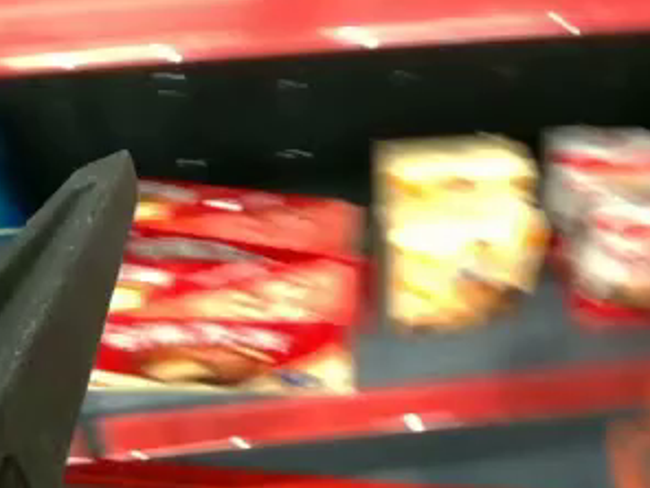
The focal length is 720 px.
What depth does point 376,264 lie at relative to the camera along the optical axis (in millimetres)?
668

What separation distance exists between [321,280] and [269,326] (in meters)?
0.06

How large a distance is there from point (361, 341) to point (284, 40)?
1.118 ft

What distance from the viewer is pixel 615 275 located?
1.875 ft

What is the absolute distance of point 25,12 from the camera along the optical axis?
31.8cm

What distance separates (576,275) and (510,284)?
0.06m

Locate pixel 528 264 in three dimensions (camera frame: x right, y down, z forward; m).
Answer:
(0.186, 0.019, 0.649)

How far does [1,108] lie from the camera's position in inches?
26.57

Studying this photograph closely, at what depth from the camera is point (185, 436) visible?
0.64 m

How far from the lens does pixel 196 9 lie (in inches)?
12.76

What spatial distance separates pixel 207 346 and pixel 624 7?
389 mm

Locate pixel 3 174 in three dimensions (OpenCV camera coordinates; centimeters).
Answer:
(-30.8, -6.7, 70.7)

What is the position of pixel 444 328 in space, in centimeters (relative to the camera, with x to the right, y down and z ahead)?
(10.5, 7.3, 62.5)

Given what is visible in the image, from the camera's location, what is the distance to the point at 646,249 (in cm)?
56.5

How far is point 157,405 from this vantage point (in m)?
0.61

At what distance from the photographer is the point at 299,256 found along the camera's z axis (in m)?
0.57

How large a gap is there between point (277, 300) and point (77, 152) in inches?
11.23
